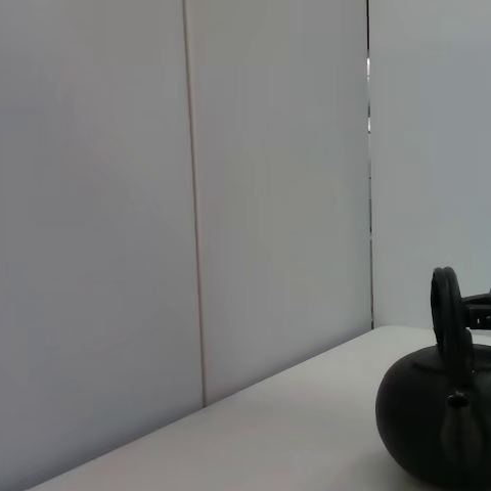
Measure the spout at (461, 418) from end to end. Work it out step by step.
Real span ≈ 4.8 cm
Edges: (461, 393), (461, 464)
Span in pixels = 464 − 393 = 71 px
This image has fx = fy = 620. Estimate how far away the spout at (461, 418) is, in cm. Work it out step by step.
Distance = focal length × real span ÷ span in pixels = 620 × 4.8 ÷ 71 = 41.9 cm
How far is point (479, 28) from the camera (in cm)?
85.9
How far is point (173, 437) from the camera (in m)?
0.60
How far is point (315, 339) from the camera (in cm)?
86.2
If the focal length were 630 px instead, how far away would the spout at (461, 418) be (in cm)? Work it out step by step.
Distance = focal length × real span ÷ span in pixels = 630 × 4.8 ÷ 71 = 42.6 cm
